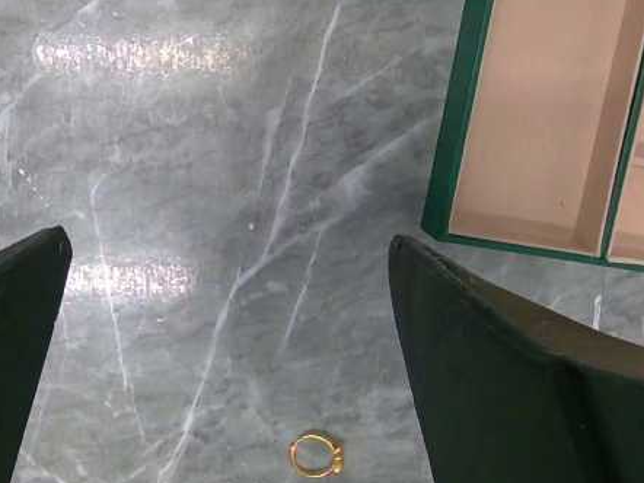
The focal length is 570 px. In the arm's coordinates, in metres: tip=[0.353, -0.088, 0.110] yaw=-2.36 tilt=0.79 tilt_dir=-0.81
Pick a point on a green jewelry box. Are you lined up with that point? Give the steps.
Green jewelry box: pixel (576, 152)
Spot straight below the gripper: (231, 198)
Gap right in the image: about 0.146 m
Gap up in the image: about 0.022 m
Image right, in the arm's axes = (cos(yaw), sin(yaw)) = (cos(-2.36), sin(-2.36)) = (-0.710, -0.704)
Image up, in the arm's axes = (-sin(yaw), cos(yaw)) = (0.704, -0.710)
Move = gap right * image right + gap up * image up = 0.146 * (-0.710, -0.704) + 0.022 * (0.704, -0.710) = (-0.088, -0.118) m
Goal = tip + move = (0.353, -0.088) + (-0.088, -0.118) = (0.265, -0.206) m
Length of the move = sqrt((-0.088)^2 + (-0.118)^2) = 0.147 m
Lined up (within 0.02 m)? 0.147 >= 0.02, so no
